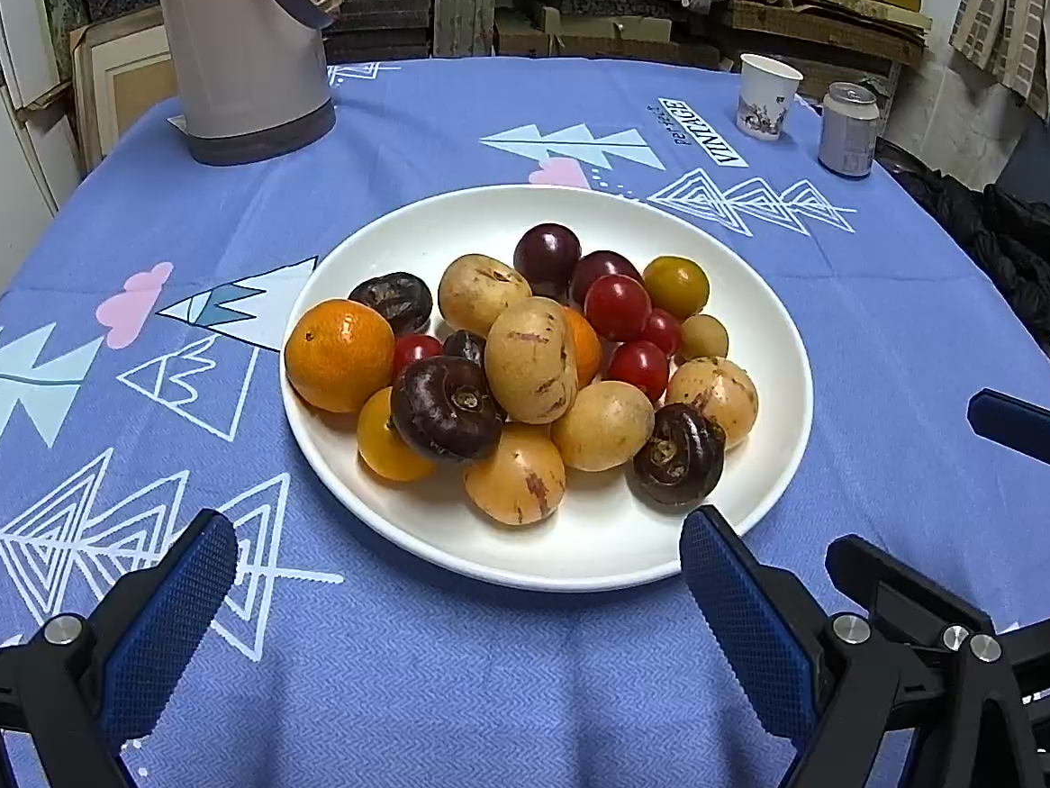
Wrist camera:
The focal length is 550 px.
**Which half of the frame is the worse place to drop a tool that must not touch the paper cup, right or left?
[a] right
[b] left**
a

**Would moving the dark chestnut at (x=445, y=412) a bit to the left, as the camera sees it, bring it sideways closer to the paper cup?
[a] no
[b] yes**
a

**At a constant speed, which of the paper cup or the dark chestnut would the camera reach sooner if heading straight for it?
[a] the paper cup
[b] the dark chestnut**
b

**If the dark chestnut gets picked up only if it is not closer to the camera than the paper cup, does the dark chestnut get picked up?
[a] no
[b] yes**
a

